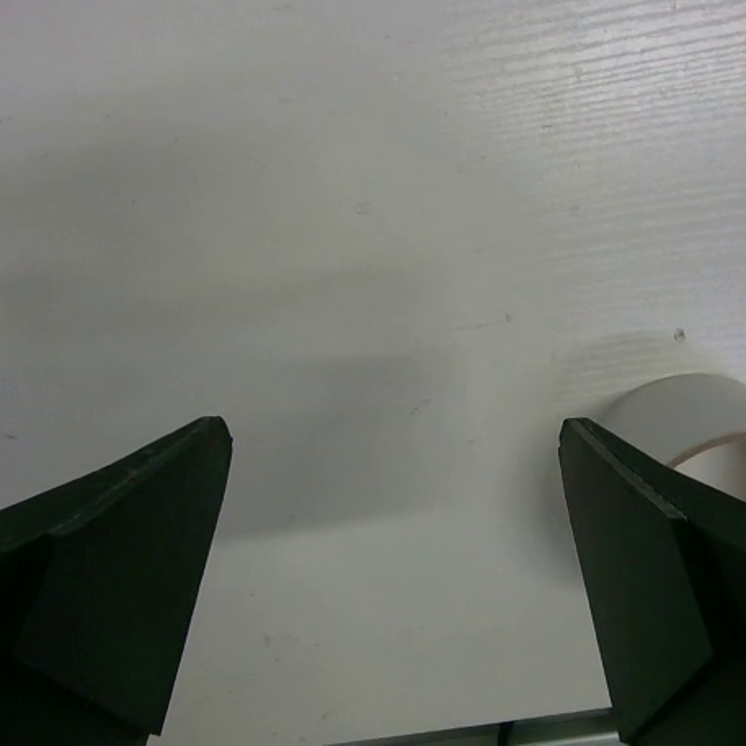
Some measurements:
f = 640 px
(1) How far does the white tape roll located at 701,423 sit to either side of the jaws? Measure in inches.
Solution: Approximately 3.7 inches right.
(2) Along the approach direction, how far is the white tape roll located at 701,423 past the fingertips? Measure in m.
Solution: About 0.028 meters along the axis.
